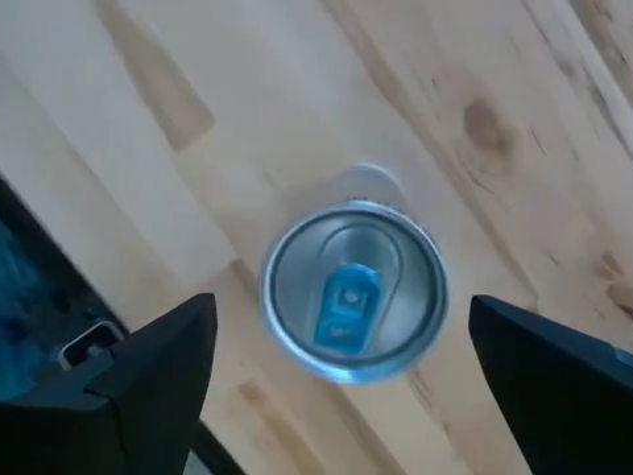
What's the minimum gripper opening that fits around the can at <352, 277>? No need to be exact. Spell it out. Fifty-one millimetres
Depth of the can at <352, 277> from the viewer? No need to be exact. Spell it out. One hundred eighteen millimetres
